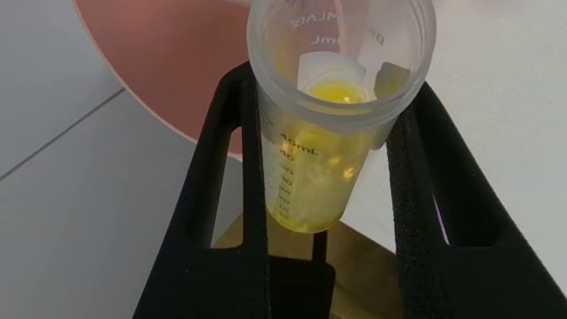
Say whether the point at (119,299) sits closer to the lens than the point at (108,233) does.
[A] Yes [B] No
[B] No
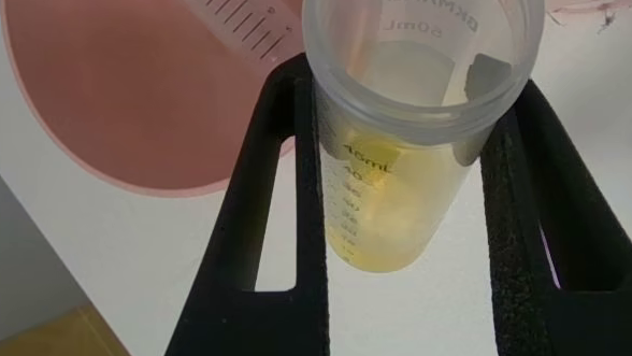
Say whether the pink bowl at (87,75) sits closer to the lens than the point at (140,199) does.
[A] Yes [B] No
[A] Yes
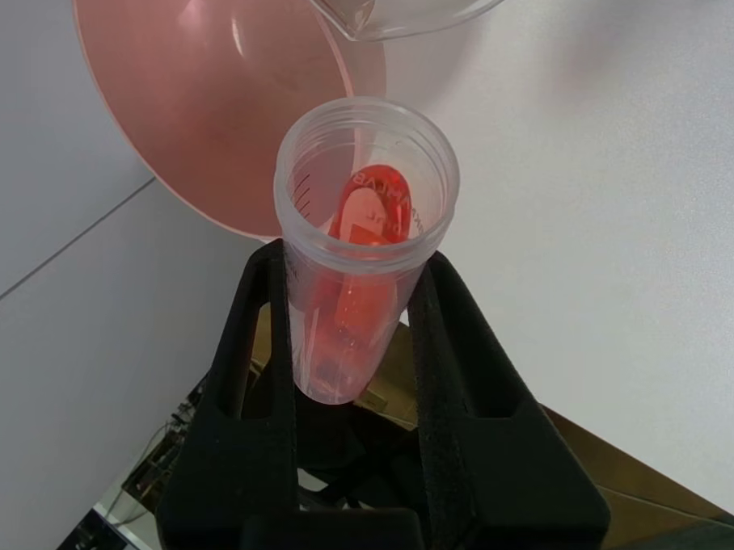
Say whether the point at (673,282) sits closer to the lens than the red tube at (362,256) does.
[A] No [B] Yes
[A] No
